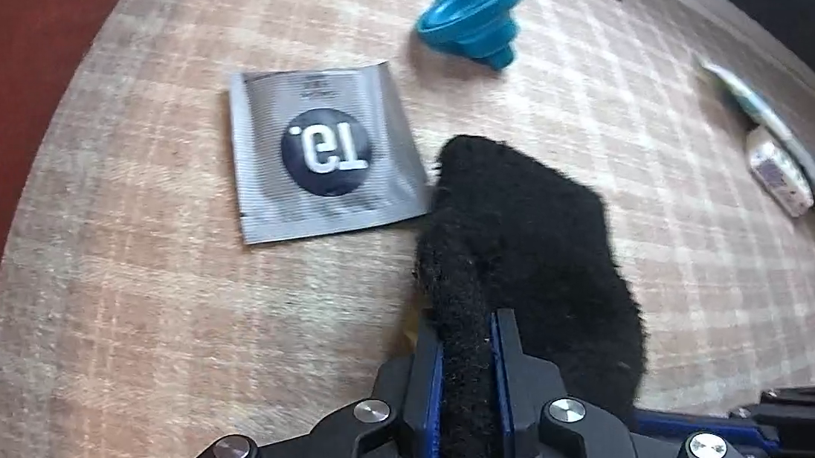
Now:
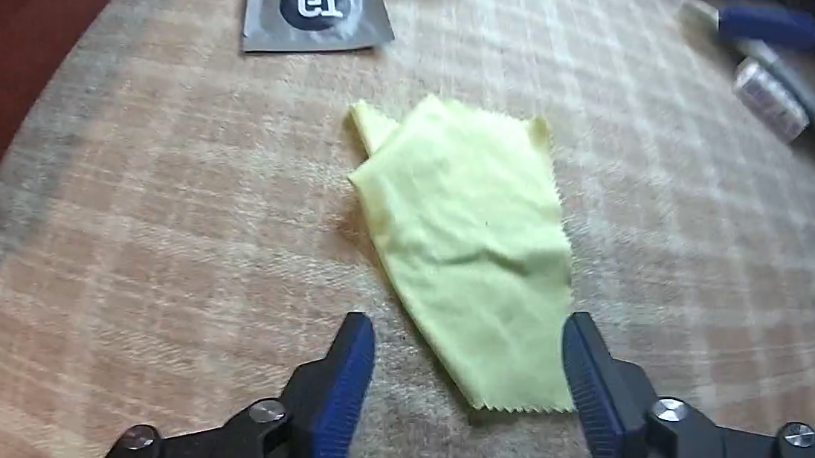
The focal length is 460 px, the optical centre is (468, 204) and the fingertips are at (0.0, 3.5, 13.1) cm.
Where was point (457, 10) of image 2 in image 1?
[492, 123]
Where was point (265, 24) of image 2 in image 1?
[266, 189]
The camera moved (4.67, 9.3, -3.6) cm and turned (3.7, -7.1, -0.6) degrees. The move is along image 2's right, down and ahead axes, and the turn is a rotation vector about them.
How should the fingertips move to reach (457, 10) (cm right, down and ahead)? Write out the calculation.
In image 1: (492, 123)
Lens distortion: too large to triangulate
Depth by eye ≈ 25.9 cm
Right of the camera ≈ -0.6 cm
Down from the camera ≈ -11.7 cm
Offset = (right, down, depth) - fingertips = (-0.6, -11.7, 25.9) - (0.0, 3.5, 13.1) = (-0.6, -15.2, 12.8) cm
Between the fingers? no
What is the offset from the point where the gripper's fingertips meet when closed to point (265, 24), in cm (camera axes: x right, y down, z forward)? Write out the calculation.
In image 1: (266, 189)
Lens distortion: too large to triangulate
Depth by eye ≈ 19.8 cm
Right of the camera ≈ -10.0 cm
Down from the camera ≈ -8.9 cm
Offset = (right, down, depth) - fingertips = (-10.0, -8.9, 19.8) - (0.0, 3.5, 13.1) = (-10.0, -12.4, 6.7) cm
Between the fingers? no
